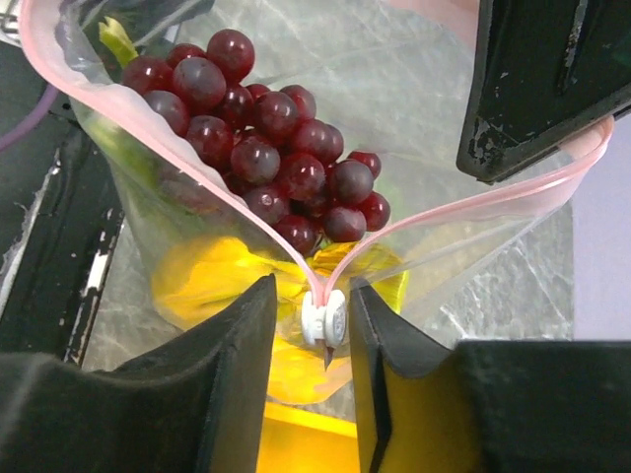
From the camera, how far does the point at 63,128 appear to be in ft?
1.20

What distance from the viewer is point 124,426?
0.156 ft

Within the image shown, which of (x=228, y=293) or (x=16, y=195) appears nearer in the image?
(x=228, y=293)

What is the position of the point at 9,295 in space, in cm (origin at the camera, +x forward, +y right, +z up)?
(33.2, -23.4, -4.5)

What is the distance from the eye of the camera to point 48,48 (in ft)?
0.47

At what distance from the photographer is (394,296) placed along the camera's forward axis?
160mm

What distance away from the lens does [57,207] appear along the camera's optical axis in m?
0.36

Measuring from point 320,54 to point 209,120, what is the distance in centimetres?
39.3

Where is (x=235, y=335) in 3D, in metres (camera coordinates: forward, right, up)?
(0.092, -0.017, -0.021)

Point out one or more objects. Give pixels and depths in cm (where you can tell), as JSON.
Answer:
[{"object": "yellow banana", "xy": [209, 276]}, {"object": "white slider", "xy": [324, 319], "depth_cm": 13.0}]

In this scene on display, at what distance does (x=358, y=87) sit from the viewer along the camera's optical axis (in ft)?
1.79

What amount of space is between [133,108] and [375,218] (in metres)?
0.12

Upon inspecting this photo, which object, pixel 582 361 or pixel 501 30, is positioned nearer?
pixel 582 361

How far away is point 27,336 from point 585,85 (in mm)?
387

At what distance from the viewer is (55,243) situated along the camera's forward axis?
352 mm

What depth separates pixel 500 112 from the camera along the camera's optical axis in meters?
0.12

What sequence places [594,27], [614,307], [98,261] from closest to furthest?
[594,27]
[98,261]
[614,307]

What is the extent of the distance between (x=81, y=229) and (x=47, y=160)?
2.44 inches
